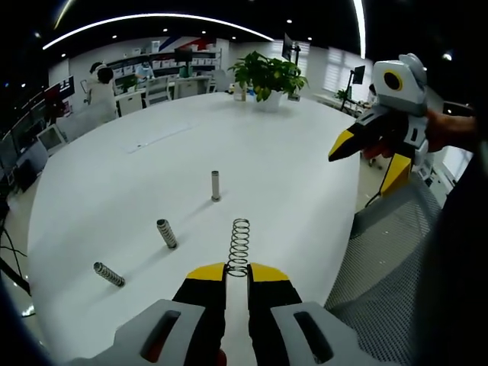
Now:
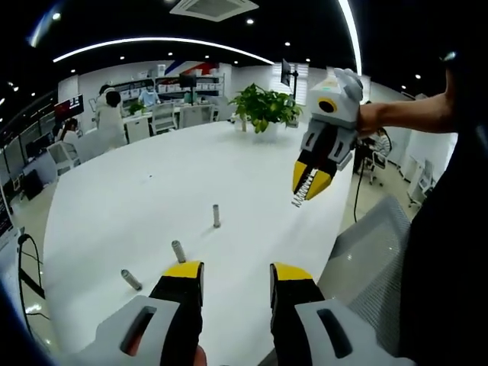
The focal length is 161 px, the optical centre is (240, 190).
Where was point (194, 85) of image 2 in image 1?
[190, 60]
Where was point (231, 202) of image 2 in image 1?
[232, 172]
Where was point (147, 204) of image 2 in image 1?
[134, 177]
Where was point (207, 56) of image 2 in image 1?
[203, 32]
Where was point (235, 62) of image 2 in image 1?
[233, 37]
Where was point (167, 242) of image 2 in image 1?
[153, 221]
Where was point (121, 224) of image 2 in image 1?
[104, 202]
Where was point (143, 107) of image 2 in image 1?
[136, 83]
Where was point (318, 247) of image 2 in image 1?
[334, 227]
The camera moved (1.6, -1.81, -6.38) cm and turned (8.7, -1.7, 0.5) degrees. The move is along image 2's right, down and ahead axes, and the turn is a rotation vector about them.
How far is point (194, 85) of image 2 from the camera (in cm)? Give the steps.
Same point in image 1: (190, 60)
Lens distortion: too large to triangulate
Depth by eye ≈ 345.1 cm
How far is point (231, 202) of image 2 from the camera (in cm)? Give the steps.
Same point in image 1: (232, 172)
Lens distortion: small
Without the rotation = (232, 172) rotated by (-8.7, 1.7, -0.5) degrees = (237, 197)
Disparity in x = 237 − 231 = 6 px, too small to triangulate
Depth by eye ≈ 42.5 cm
